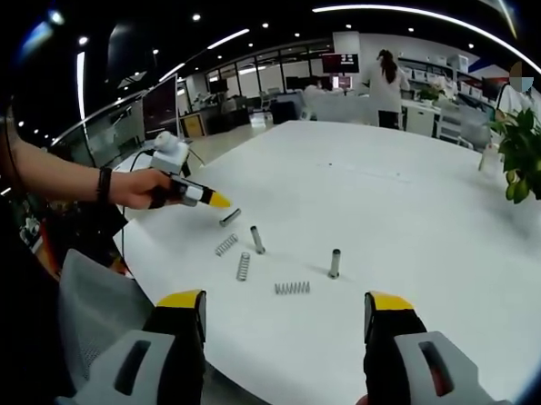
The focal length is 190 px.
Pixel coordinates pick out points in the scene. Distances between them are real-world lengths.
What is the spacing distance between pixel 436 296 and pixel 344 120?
1.270m

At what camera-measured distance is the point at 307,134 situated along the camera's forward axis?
0.892m

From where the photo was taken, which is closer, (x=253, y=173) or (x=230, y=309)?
(x=230, y=309)

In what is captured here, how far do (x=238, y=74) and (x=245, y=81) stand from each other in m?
0.356

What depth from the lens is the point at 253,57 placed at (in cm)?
485.0

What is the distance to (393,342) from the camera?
40mm

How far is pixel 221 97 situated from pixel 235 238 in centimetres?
555.3

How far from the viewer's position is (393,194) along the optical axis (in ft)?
1.330

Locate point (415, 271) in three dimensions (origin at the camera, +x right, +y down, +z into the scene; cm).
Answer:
(23.5, 11.2, 23.4)

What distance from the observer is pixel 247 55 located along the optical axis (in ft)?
15.841

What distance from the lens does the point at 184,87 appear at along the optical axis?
5.009m

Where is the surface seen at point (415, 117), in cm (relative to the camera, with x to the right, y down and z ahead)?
(199.4, -122.4, 192.0)

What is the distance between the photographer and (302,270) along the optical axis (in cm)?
29.4

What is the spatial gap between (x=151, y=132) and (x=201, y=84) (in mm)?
6200

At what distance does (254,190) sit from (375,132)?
0.730 metres

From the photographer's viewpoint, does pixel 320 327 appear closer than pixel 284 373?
No

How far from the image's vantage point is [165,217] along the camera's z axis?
0.501m

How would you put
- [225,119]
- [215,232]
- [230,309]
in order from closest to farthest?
[230,309]
[215,232]
[225,119]

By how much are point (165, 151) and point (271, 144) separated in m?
0.586

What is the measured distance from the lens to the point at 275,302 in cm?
25.4

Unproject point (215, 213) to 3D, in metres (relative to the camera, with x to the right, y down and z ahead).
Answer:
(-0.136, 0.027, 0.467)

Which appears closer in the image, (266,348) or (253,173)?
(266,348)

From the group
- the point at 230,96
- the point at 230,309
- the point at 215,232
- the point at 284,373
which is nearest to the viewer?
the point at 284,373
